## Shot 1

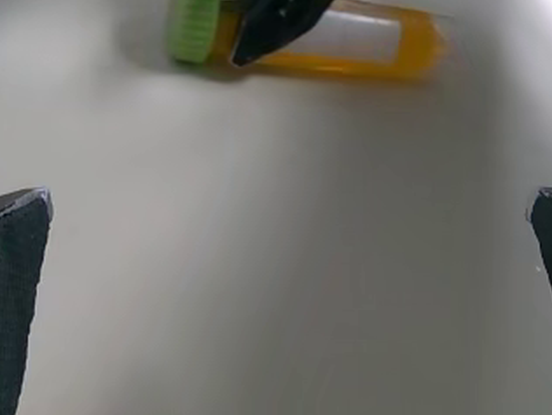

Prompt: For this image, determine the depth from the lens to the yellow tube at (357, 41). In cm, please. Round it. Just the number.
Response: 26

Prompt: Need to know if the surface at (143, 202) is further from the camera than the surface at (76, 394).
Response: yes

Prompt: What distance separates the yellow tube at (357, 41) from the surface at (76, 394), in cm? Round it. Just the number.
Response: 16

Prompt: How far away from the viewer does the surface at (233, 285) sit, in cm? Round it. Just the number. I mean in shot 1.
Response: 19

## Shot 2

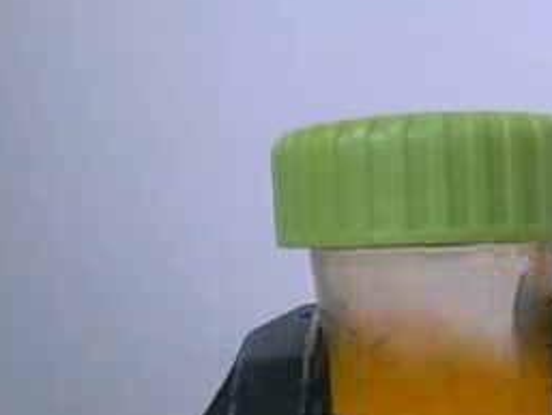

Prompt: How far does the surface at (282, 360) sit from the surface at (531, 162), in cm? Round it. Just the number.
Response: 3

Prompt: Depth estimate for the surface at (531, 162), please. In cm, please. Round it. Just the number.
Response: 8

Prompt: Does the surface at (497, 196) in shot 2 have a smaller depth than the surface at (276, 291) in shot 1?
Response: yes

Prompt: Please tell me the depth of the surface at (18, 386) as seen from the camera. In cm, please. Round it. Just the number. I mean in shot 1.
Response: 9

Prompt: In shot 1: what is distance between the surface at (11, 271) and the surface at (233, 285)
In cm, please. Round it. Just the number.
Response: 10

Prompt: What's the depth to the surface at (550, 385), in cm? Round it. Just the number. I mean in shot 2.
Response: 8

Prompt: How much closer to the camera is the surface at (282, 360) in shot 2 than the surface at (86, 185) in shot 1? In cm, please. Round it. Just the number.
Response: 12

